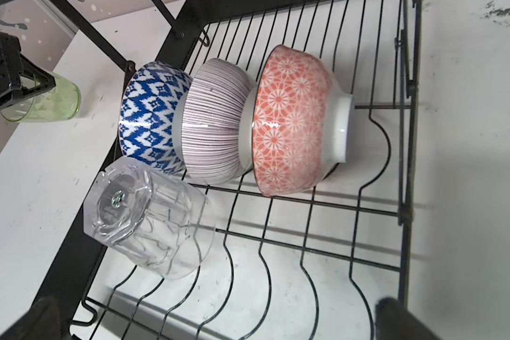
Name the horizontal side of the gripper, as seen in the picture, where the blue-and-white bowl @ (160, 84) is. Left
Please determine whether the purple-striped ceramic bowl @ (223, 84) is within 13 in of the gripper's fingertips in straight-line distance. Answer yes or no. Yes
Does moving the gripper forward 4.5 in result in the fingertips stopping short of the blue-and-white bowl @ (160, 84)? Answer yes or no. Yes
